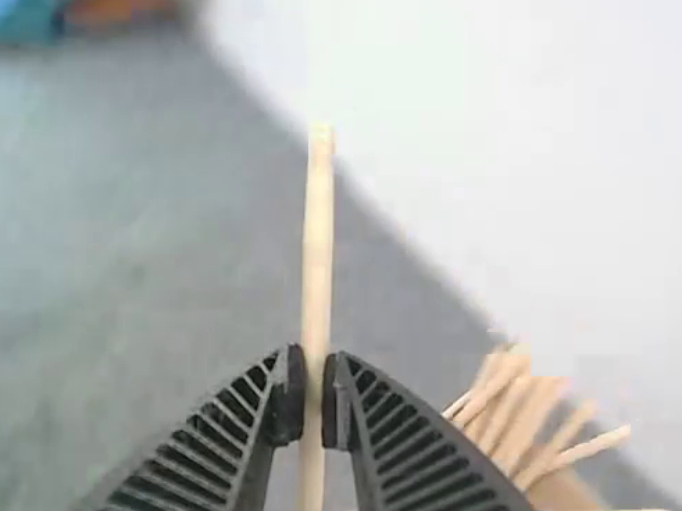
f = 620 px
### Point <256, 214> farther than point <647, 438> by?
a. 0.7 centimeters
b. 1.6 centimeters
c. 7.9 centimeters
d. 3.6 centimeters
c

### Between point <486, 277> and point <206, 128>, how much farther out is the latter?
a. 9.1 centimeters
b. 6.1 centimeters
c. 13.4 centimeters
a

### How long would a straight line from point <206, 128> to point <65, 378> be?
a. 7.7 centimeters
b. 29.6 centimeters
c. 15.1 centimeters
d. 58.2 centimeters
b

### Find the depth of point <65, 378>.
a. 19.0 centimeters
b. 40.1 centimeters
b

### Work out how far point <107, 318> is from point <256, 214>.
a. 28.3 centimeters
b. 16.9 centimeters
b

